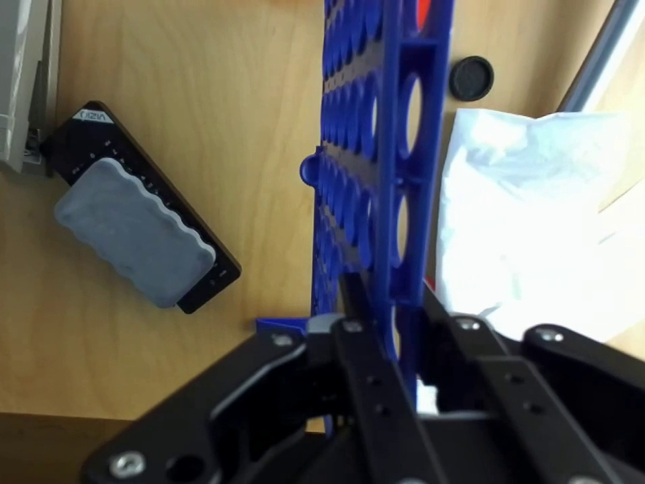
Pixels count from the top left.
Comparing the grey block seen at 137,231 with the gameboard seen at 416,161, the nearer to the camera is the gameboard.
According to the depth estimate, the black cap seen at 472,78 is 14 in from the camera.
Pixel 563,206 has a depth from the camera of 15 in.
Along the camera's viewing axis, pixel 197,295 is 14 in out.
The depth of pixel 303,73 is 14 in.
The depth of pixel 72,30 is 13 in.
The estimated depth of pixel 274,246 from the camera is 15 in.
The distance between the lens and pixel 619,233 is 16 in.
